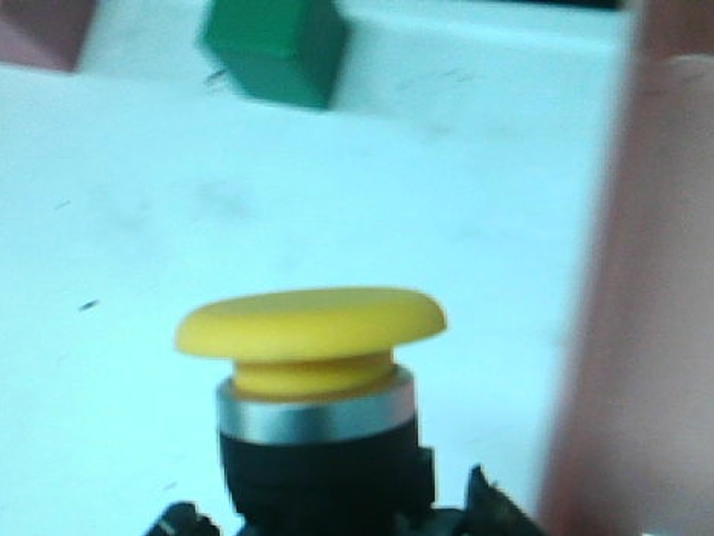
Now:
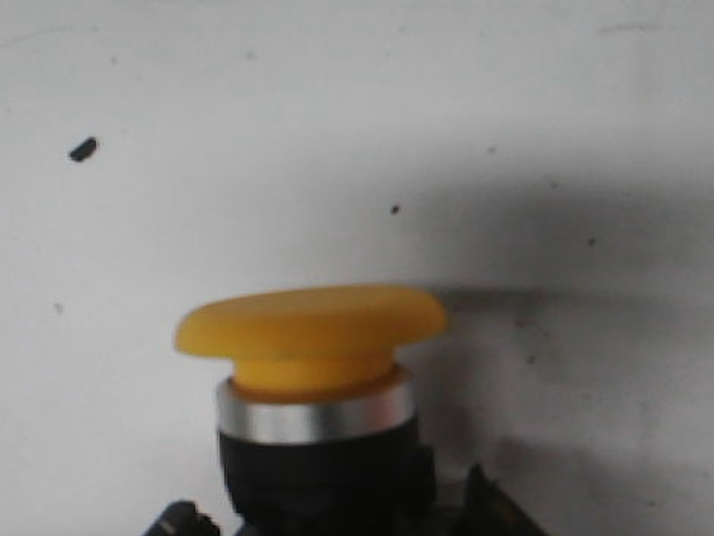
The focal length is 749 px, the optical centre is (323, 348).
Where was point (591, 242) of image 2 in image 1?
hidden
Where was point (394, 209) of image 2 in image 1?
hidden
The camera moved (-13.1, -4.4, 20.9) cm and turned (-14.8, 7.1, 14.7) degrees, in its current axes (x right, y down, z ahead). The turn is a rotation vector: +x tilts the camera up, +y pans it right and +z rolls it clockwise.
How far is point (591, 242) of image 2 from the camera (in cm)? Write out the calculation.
In image 1: hidden, so can't triangulate
Depth ≈ 12.8 cm
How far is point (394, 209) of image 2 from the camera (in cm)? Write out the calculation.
In image 1: hidden, so can't triangulate
Depth ≈ 13.4 cm
